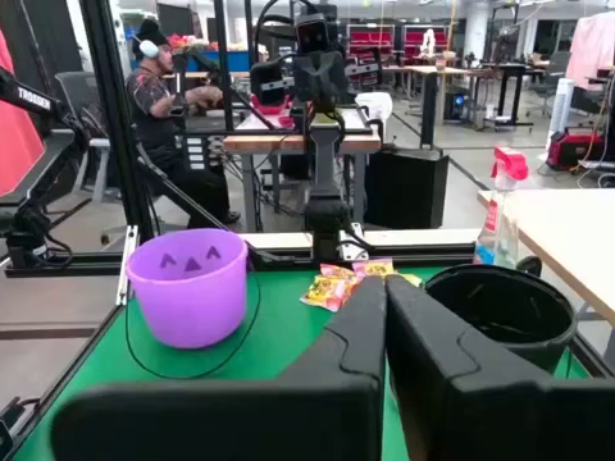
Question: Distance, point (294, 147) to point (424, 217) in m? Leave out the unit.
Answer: 1.21

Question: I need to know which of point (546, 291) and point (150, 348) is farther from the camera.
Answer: point (150, 348)

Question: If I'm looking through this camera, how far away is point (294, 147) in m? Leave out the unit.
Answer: 2.18

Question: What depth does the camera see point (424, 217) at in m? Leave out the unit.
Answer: 2.90

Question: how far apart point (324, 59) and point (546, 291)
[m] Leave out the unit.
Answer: 0.43

